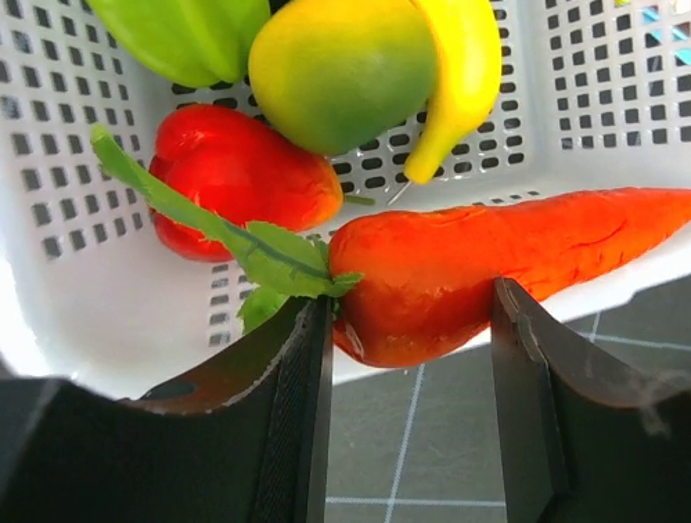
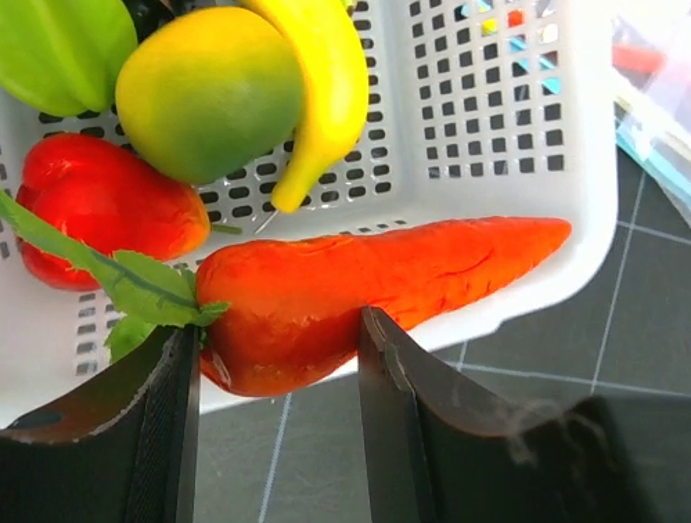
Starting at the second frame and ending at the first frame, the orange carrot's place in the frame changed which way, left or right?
right

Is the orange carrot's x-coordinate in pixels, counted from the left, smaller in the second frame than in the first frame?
yes

